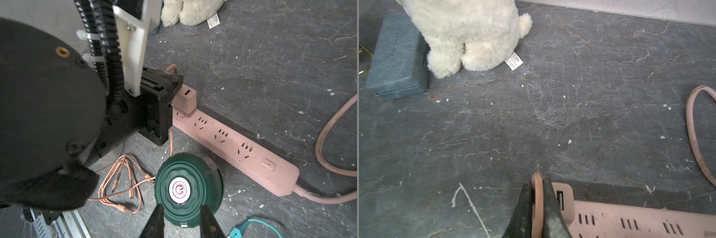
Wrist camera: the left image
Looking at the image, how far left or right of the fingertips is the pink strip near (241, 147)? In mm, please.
right: 86 mm
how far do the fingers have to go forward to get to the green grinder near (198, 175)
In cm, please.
5.9 cm
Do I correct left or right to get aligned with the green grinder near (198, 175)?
right
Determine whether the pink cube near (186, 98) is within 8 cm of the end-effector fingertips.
no
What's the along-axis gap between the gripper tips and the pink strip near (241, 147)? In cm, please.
12.2 cm
